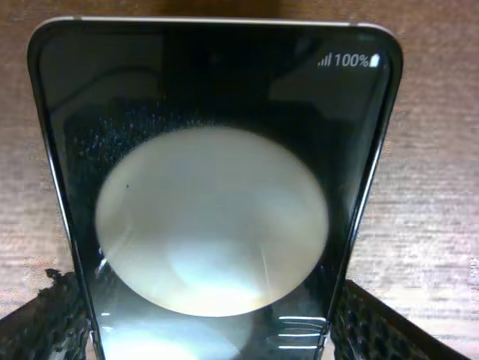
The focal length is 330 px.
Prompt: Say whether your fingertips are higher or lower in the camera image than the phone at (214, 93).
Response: Lower

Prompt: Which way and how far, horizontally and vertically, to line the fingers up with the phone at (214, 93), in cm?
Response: Right: 0.1 cm, then up: 5.9 cm

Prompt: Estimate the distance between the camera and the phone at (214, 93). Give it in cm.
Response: 6.6 cm

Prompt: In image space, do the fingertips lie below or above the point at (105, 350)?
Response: Above

